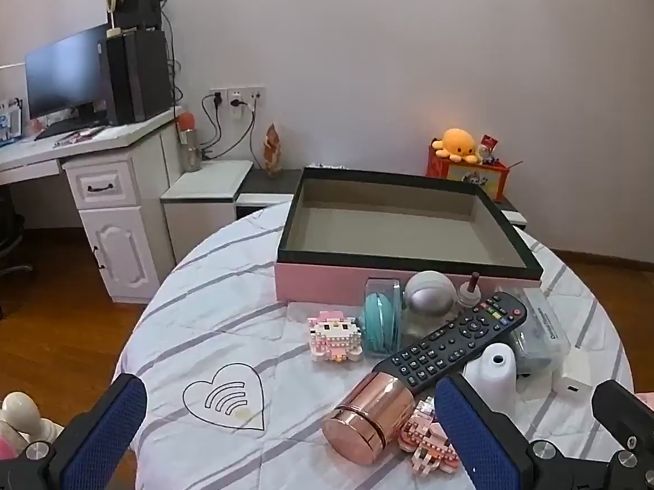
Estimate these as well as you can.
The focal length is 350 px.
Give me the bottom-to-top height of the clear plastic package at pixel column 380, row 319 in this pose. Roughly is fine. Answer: 2 in.
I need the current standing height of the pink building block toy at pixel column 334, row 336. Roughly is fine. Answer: 1 in.
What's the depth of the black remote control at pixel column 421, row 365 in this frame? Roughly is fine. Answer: 10 in.
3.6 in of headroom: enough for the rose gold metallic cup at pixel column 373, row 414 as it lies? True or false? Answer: True.
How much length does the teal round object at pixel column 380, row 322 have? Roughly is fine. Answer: 2 in.
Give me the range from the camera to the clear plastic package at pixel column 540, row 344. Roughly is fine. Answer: 9 in.
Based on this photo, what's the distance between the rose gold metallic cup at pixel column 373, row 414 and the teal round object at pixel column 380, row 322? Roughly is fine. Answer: 4 in.
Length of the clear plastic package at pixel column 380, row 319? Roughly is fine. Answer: 3 in.
